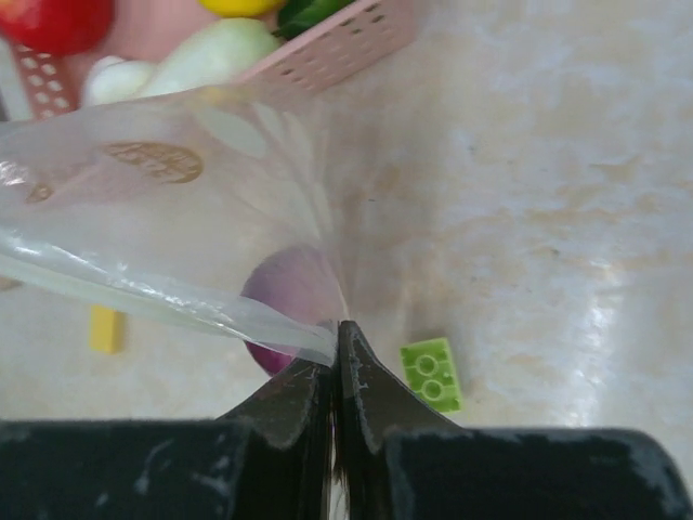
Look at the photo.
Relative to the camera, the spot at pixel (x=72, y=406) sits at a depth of 417 mm.
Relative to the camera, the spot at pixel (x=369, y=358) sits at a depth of 109 mm.
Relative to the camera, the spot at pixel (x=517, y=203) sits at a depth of 294 mm.
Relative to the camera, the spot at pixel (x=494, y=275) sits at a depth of 300 mm.
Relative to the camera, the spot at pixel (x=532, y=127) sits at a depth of 289 mm.
